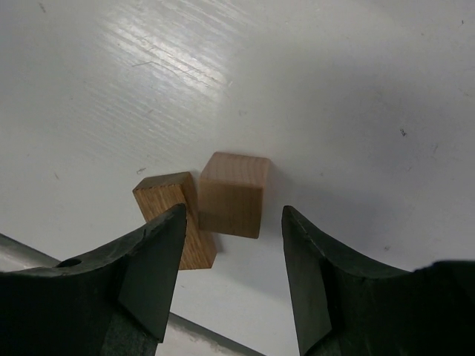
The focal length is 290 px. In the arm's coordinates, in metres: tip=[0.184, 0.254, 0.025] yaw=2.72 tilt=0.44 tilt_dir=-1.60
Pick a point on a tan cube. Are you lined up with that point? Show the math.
Tan cube: at (231, 194)
Going straight down, the gripper lands at: (233, 212)
Gap right in the picture ≈ 0.002 m
Gap up in the picture ≈ 0.018 m
Picture right, in the arm's axes = (cos(yaw), sin(yaw)) = (cos(2.72), sin(2.72)) = (-0.912, 0.409)
Picture up, in the arm's axes = (-sin(yaw), cos(yaw)) = (-0.409, -0.912)
Move = gap right · picture right + gap up · picture up = 0.002 · (-0.912, 0.409) + 0.018 · (-0.409, -0.912) = (-0.009, -0.016) m
Target = tip + move = (0.184, 0.254) + (-0.009, -0.016) = (0.175, 0.238) m
Length of the move = √((-0.009)² + (-0.016)²) = 0.018 m
Lined up (within 0.02 m)? 0.018 < 0.02, so yes
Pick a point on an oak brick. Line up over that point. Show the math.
Oak brick: at (158, 199)
Going straight down, the gripper lands at: (233, 212)
Gap right in the picture ≈ -0.042 m
Gap up in the picture ≈ 0.002 m
Picture right, in the arm's axes = (cos(yaw), sin(yaw)) = (cos(2.72), sin(2.72)) = (-0.912, 0.409)
Picture up, in the arm's axes = (-sin(yaw), cos(yaw)) = (-0.409, -0.912)
Move = gap right · picture right + gap up · picture up = -0.042 · (-0.912, 0.409) + 0.002 · (-0.409, -0.912) = (0.037, -0.019) m
Target = tip + move = (0.184, 0.254) + (0.037, -0.019) = (0.221, 0.235) m
Length of the move = √(0.037² + (-0.019)²) = 0.042 m
Lined up before the move (within 0.02 m)? 0.042 ≥ 0.02, so no
